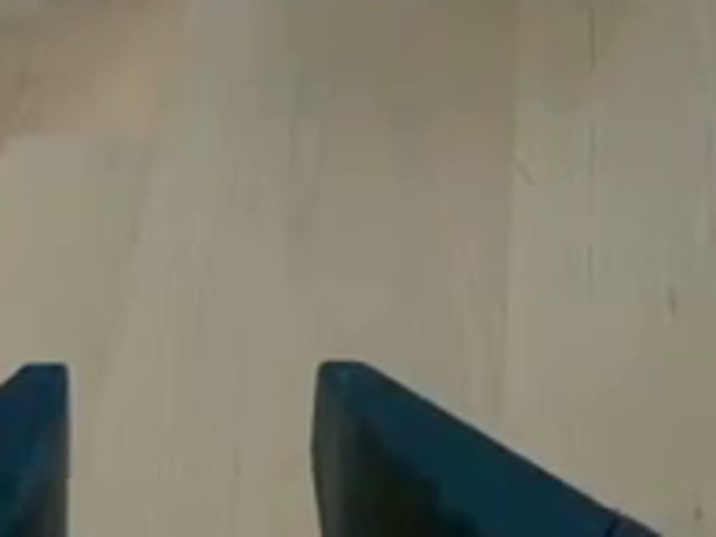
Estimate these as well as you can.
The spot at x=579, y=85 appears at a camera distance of 32 centimeters.
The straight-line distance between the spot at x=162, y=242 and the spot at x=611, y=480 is 12 centimeters.
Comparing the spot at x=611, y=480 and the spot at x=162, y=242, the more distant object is the spot at x=162, y=242.
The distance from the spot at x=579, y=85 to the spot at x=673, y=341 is 7 centimeters.
